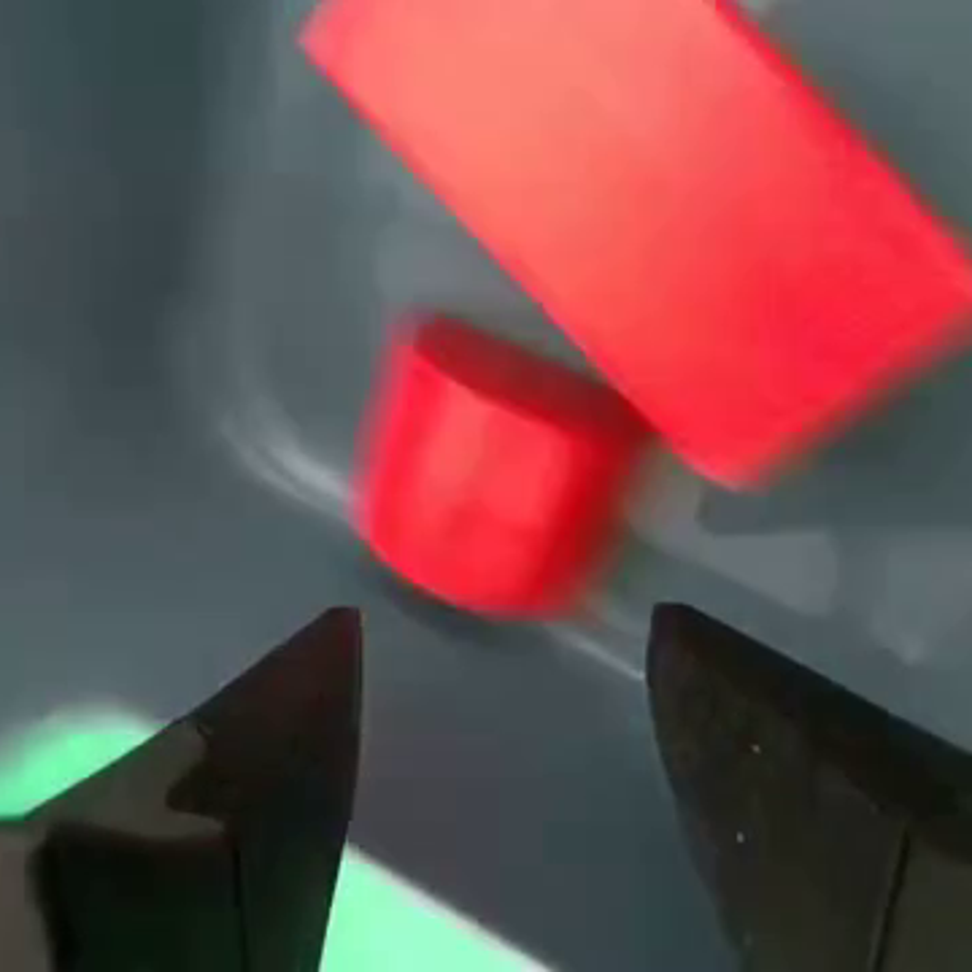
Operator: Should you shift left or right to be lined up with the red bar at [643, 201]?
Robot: right
